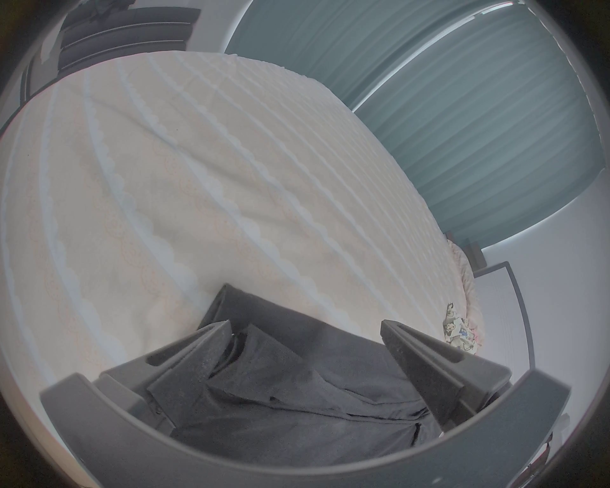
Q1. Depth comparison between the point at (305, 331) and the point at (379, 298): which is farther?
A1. the point at (379, 298)

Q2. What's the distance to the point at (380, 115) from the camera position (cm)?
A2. approx. 100.4 centimetres

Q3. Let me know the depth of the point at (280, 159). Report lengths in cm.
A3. approx. 23.1 centimetres

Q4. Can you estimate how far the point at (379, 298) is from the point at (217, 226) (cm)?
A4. approx. 24.4 centimetres

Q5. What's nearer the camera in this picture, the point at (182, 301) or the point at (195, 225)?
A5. the point at (182, 301)

